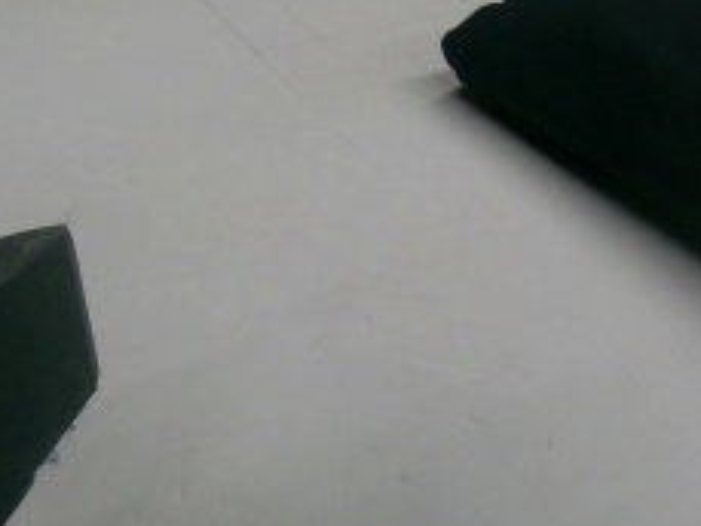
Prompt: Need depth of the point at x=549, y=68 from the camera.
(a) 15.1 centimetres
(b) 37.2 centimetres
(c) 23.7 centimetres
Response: c

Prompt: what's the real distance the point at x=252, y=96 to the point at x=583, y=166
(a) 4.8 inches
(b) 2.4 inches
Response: a

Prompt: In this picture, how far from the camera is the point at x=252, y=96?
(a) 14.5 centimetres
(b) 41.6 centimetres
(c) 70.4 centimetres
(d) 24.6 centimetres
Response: d

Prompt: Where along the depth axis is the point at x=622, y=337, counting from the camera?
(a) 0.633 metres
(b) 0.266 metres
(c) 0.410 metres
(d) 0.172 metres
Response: d

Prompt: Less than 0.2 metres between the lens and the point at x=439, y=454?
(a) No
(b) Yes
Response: b

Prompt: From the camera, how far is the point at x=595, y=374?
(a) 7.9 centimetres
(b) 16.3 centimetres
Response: b

